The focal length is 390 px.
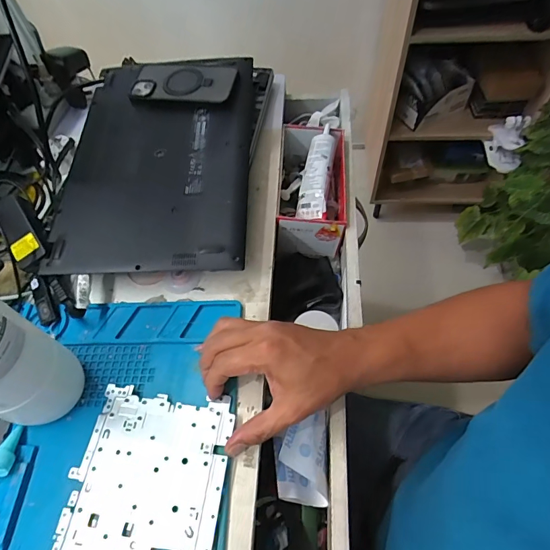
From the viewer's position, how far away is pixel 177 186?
1.597ft

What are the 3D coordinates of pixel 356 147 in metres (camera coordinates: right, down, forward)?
(0.329, -0.512, 1.585)

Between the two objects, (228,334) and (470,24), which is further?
(470,24)

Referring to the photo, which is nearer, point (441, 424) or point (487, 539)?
point (487, 539)

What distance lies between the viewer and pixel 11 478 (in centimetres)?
35.1

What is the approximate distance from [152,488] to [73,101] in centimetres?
62.4

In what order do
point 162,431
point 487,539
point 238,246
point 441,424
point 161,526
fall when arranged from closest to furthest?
point 487,539
point 161,526
point 162,431
point 238,246
point 441,424

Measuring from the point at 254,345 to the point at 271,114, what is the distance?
42.9 centimetres

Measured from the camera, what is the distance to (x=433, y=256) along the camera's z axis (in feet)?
4.44

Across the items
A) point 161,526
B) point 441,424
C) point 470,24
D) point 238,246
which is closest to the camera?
point 161,526

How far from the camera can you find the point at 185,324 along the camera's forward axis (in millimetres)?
428

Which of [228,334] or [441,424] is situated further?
[441,424]

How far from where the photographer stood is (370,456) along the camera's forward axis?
51.3 cm

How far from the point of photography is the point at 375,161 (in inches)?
63.81

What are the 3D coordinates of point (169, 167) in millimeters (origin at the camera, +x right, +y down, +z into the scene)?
(-135, -137, 505)

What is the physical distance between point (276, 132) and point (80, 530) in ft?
1.72

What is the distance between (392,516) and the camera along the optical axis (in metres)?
0.38

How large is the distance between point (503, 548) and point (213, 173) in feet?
1.47

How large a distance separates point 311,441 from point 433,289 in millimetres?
1100

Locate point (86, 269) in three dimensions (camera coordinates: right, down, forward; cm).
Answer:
(-21.2, -0.6, 44.3)

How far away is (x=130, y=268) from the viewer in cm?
43.8

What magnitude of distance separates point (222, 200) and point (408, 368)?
0.28 meters

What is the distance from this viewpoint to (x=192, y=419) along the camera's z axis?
0.37 metres
